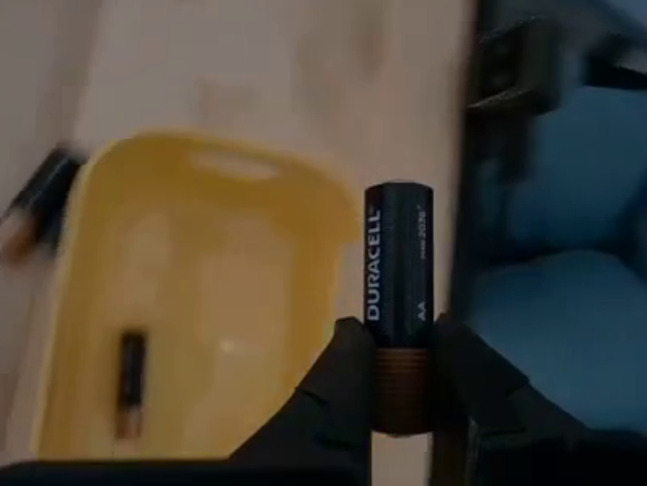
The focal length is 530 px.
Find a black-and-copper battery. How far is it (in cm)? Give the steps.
Pixel: (400, 238)
Edge pixels: (398, 183), (398, 434)
Span in the image = 434 − 183 = 251 px
True span ≈ 4.7 cm
Distance from the camera = focal length × true span / span in the image = 530 × 4.7 / 251 = 9.9 cm
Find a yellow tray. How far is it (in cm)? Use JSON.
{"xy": [212, 227], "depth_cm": 23.7}
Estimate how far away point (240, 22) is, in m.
0.26
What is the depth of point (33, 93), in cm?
21.2
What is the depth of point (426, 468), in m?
0.08
